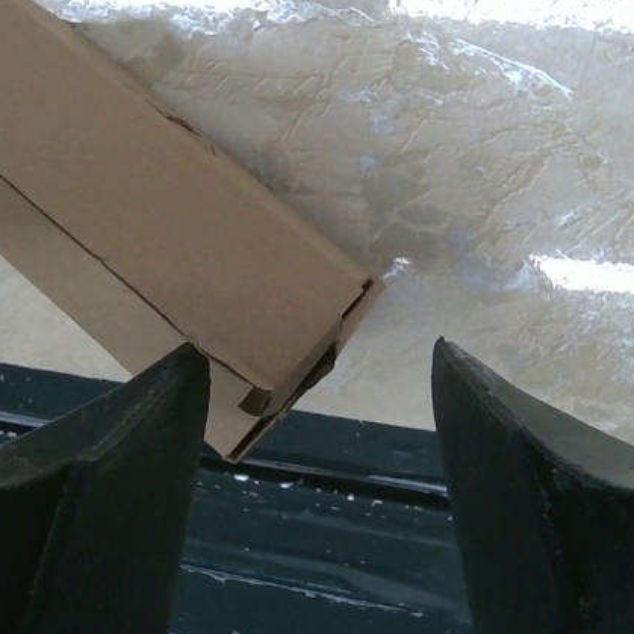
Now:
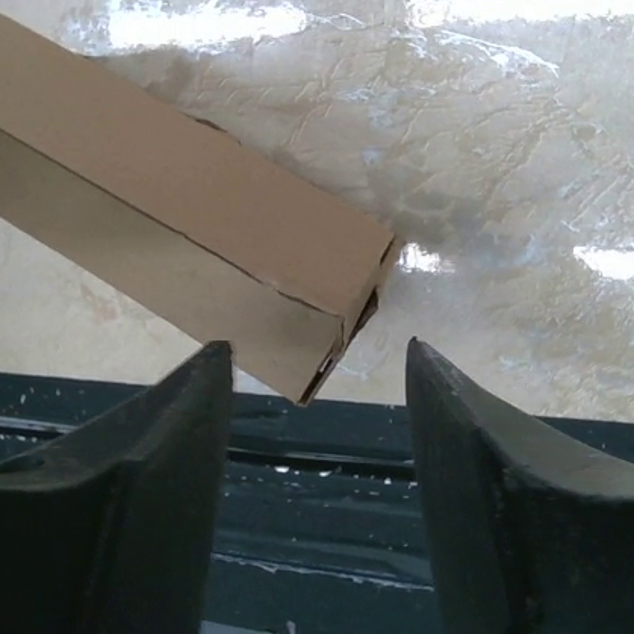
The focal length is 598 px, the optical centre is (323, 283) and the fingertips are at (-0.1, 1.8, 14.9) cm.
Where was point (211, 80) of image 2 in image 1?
[202, 63]
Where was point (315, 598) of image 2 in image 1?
[264, 610]
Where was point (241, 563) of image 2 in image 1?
[189, 570]
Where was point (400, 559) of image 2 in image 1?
[356, 575]
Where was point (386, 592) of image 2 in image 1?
[339, 608]
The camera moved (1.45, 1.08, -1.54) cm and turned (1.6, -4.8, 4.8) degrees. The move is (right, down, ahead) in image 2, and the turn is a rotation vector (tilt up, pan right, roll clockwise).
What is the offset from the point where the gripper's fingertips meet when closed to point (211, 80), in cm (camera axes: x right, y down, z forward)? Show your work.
Match in image 1: (202, 63)
Lens distortion: small
With the camera's turn undone = (202, 63) rotated by (-1.6, 4.8, -4.8) degrees = (237, 93)
Parallax in x = 237 − 211 = 26 px
Pixels from centre = 237 − 323 = -86 px
Depth = (focal length × move right − pixels from centre × move ahead) / parallax = (598 × 1.45 − (-86) × (-1.54)) / 26 = (867.1 − 132.44) / 26 = 734.66 / 26 = 28.3 cm
Right of the camera = (x − centre x) × depth / focal length = (211 − 323) × 28.3 / 598 = -5.3 cm
Down from the camera = (y − centre y) × depth / focal length = (80 − 283) × 28.3 / 598 = -9.6 cm
From the fingertips = (right, down, depth) − fingertips = (-5.3, -9.6, 28.3) − (-0.1, 1.8, 14.9) = (-5.2, -11.4, 13.4) cm
Between the fingers? no
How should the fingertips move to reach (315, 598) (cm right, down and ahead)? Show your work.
Match in image 1: (264, 610)
Lens distortion: small
With the camera's turn undone = (264, 610) rotated by (-1.6, 4.8, -4.8) degrees = (342, 633)
Parallax in y = 633 − 598 = 35 px
Pixels from centre = 633 − 283 = 350 px
Depth = (focal length × move down − pixels from centre × move ahead) / parallax = (598 × 1.08 − 350 × (-1.54)) / 35 = (645.84 − (-539)) / 35 = 1184.84 / 35 = 33.9 cm
Right of the camera ≈ -0.5 cm
Down from the camera ≈ 18.1 cm
From the fingertips = (right, down, depth) − fingertips = (-0.5, 18.1, 33.9) − (-0.1, 1.8, 14.9) = (-0.4, 16.3, 19.0) cm
Between the fingers? no
